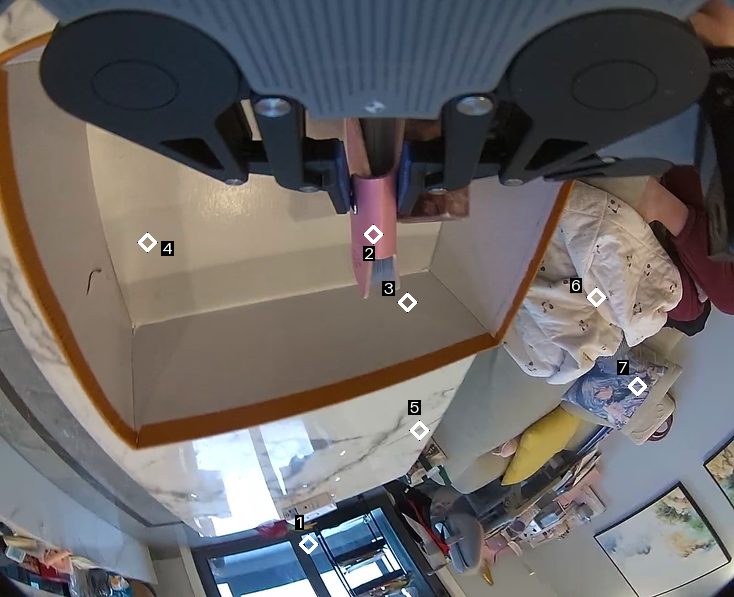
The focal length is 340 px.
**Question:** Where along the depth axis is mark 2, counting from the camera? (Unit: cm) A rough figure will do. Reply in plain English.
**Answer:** I'd say 14 centimetres.

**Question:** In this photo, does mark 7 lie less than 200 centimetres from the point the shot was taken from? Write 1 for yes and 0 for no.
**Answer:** 1

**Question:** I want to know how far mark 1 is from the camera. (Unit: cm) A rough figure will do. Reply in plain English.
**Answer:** Looks like 209 centimetres.

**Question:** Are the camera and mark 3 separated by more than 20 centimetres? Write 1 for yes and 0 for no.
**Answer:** 1

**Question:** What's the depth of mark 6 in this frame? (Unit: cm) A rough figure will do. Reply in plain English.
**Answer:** The depth is 71 centimetres.

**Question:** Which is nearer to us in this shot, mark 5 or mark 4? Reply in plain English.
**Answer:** Mark 4 is nearer.

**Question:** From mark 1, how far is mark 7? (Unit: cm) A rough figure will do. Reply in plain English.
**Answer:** It's about 247 centimetres.

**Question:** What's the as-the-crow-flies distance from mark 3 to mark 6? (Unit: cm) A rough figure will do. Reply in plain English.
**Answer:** Approximately 65 centimetres.

